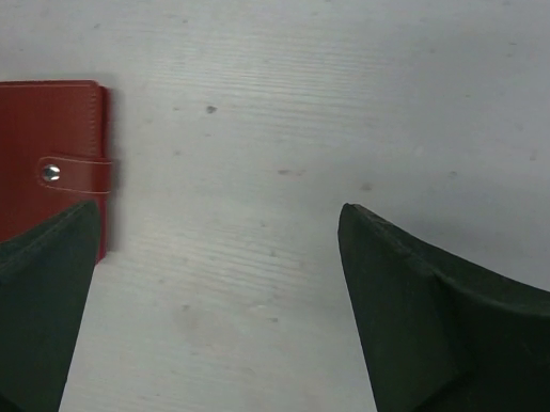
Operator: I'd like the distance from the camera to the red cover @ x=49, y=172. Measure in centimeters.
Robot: About 26.4 centimeters
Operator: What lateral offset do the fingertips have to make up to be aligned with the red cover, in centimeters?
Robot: Left: 9.8 centimeters
